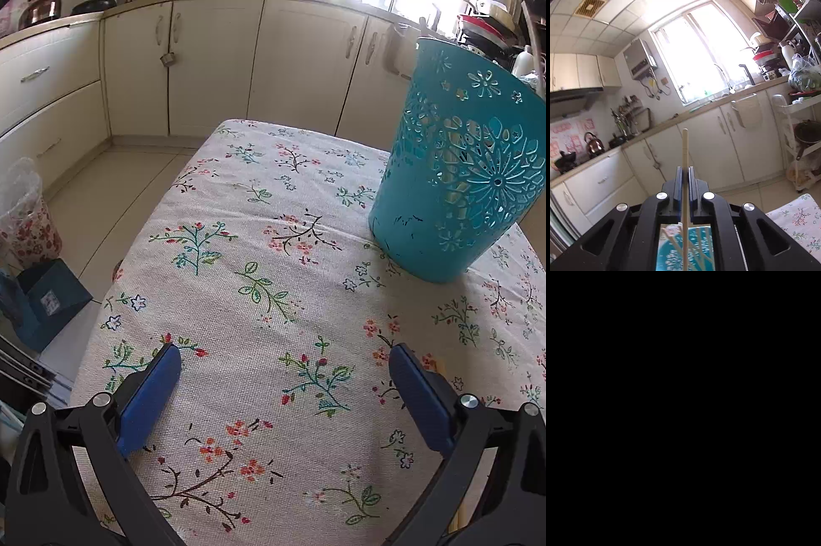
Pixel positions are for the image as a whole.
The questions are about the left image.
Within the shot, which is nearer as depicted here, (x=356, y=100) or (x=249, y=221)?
(x=249, y=221)

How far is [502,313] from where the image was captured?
0.549ft

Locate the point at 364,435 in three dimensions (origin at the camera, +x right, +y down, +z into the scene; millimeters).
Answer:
(44, 80, 104)

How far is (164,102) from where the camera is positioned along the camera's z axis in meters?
0.884

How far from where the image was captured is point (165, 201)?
0.611ft

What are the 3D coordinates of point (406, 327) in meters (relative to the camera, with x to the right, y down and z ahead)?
(0.085, 0.036, 0.148)

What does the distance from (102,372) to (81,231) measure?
0.859 metres

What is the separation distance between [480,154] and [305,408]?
0.161 meters

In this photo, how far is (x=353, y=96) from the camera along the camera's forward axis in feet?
2.560

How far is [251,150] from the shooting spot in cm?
25.2

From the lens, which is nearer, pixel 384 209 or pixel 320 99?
pixel 384 209

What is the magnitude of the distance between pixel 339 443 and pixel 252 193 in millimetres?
187

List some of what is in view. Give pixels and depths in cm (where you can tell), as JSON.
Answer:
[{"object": "floral bag", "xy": [21, 227]}, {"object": "floral tablecloth", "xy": [285, 252], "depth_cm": 17.2}, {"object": "blue box", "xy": [50, 302]}]

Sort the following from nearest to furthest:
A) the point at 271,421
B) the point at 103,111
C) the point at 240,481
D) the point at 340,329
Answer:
1. the point at 240,481
2. the point at 271,421
3. the point at 340,329
4. the point at 103,111

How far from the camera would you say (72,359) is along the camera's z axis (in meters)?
0.462

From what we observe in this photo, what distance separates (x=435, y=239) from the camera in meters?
0.149

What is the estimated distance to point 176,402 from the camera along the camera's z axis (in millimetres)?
103

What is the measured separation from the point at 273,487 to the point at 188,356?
75mm
